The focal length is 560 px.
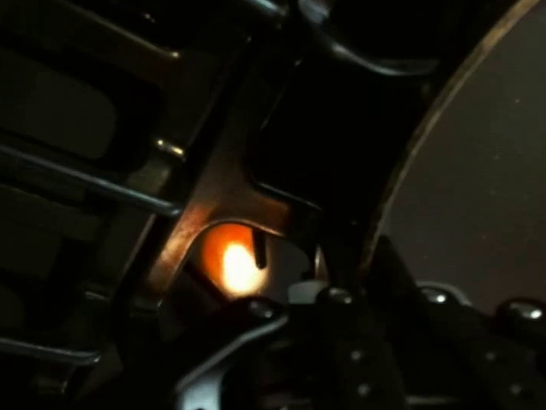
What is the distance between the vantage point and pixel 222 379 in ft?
0.34

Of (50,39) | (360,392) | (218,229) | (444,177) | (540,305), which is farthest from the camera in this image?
(218,229)

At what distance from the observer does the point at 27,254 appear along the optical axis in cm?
20.0

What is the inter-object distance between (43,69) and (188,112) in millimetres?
46

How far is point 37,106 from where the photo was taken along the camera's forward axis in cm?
17.6

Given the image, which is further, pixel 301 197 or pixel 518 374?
pixel 301 197

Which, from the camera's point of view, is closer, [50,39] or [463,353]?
[463,353]

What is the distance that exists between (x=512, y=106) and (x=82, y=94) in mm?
137

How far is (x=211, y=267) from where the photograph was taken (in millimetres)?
227

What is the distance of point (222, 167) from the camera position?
199 millimetres

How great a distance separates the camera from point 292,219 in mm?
224

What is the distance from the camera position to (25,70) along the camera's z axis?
0.17 meters

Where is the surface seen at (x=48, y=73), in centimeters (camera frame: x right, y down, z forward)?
(-7.0, -4.1, 17.2)

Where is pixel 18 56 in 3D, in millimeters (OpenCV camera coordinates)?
(-77, -45, 167)

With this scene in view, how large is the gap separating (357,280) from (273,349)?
0.03 meters

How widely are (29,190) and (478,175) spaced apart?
0.15 meters

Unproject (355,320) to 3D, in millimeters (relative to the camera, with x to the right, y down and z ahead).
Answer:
(17, 24, 114)

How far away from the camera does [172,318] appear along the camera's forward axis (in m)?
0.23

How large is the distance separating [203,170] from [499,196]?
0.342ft

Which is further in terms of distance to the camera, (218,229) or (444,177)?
(218,229)

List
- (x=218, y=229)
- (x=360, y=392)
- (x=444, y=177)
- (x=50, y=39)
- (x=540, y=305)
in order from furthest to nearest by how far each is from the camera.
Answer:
(x=218, y=229) > (x=444, y=177) > (x=50, y=39) > (x=540, y=305) > (x=360, y=392)

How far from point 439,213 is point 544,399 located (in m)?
0.11

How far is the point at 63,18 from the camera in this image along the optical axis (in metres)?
0.16
